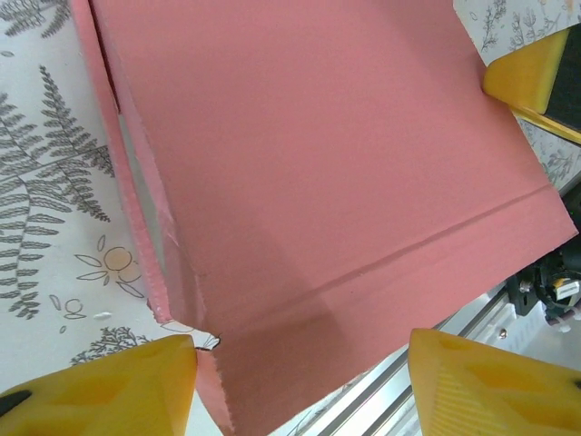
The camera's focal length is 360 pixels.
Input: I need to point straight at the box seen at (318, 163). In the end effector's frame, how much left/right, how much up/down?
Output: right by 0.7 cm; up by 3.3 cm
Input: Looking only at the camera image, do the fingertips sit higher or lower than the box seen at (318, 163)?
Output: lower
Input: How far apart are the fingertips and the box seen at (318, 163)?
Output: 6.5 cm
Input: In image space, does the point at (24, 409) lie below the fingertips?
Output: yes
